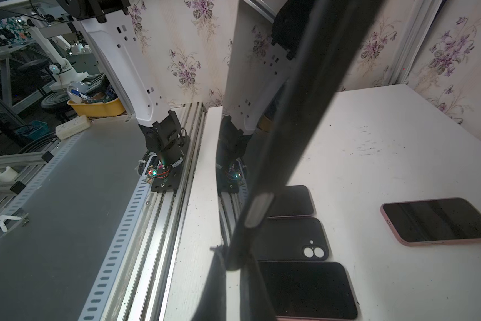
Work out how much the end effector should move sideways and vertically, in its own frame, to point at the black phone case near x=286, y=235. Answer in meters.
right by 0.11, then down by 0.21
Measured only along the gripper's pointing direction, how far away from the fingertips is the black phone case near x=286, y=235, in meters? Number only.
0.19
